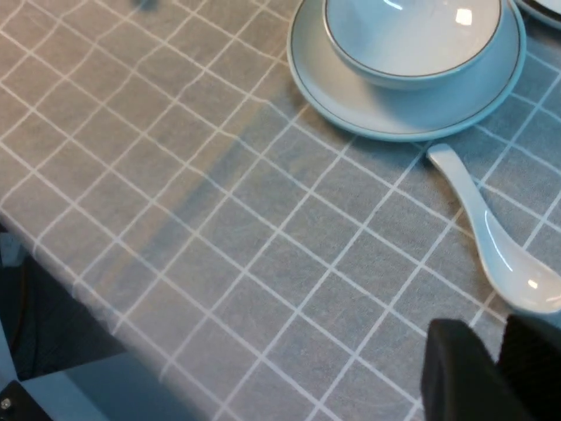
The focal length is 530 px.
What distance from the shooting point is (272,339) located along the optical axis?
361 mm

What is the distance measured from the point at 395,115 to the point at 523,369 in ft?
1.040

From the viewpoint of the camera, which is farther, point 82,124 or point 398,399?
point 82,124

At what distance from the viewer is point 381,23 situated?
15.65 inches

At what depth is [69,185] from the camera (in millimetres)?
426

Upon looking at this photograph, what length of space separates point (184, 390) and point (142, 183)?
6.35 inches

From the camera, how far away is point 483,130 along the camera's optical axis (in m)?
0.402

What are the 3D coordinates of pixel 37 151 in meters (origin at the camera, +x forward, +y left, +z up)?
(0.441, 0.200, 0.048)

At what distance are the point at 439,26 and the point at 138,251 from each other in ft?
0.907

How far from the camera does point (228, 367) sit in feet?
1.171

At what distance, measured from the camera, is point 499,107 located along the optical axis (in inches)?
16.03

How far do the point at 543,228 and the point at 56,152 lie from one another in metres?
0.378

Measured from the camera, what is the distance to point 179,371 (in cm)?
36.0

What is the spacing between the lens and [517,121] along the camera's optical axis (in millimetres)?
401

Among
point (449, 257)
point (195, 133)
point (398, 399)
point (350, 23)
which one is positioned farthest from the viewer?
point (195, 133)

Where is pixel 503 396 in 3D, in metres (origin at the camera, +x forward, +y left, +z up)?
(0.081, -0.034, -0.029)

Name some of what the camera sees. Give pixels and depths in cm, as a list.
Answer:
- spoon (495,245): 36.1 cm

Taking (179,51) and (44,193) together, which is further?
(179,51)
